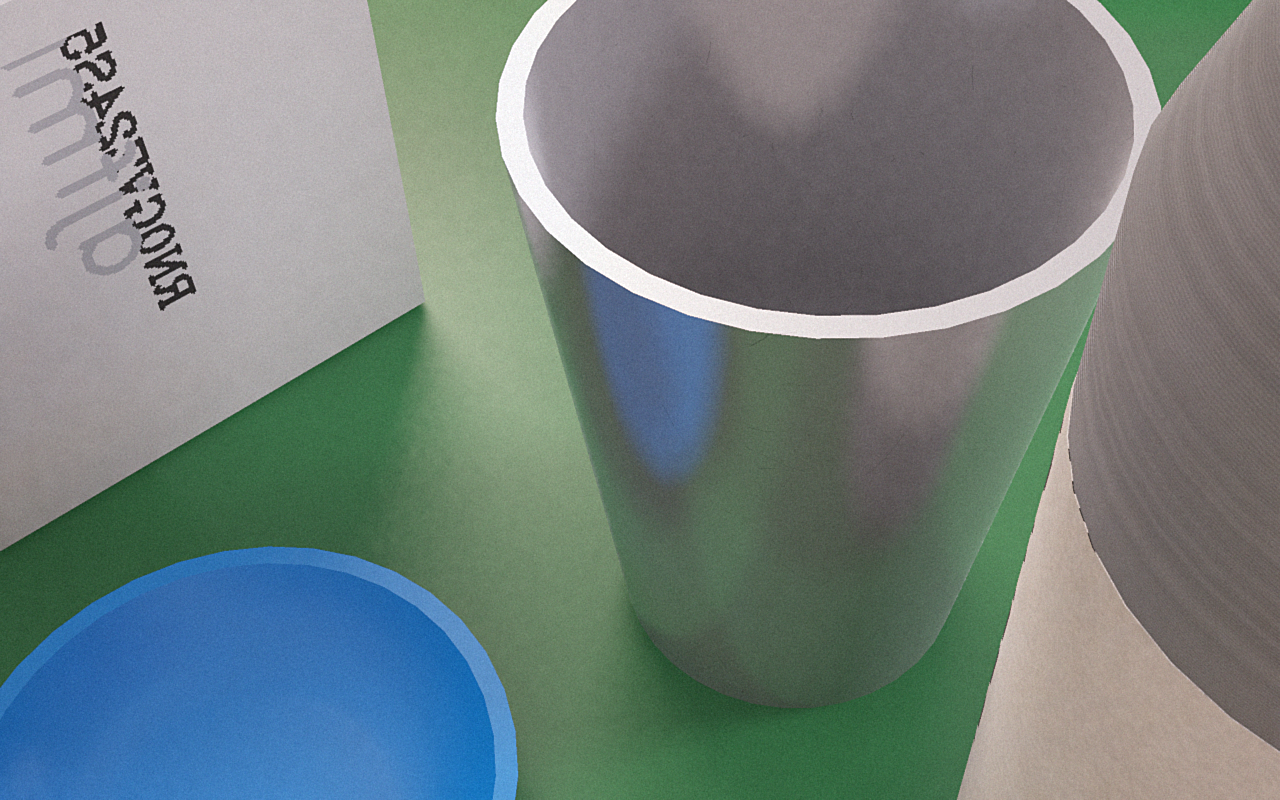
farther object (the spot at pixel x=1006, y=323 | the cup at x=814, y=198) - the cup at x=814, y=198
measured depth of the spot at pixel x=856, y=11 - 8.3 inches
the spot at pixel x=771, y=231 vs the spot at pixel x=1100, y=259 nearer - the spot at pixel x=1100, y=259
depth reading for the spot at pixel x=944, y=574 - 8.4 inches
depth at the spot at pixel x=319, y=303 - 10.8 inches
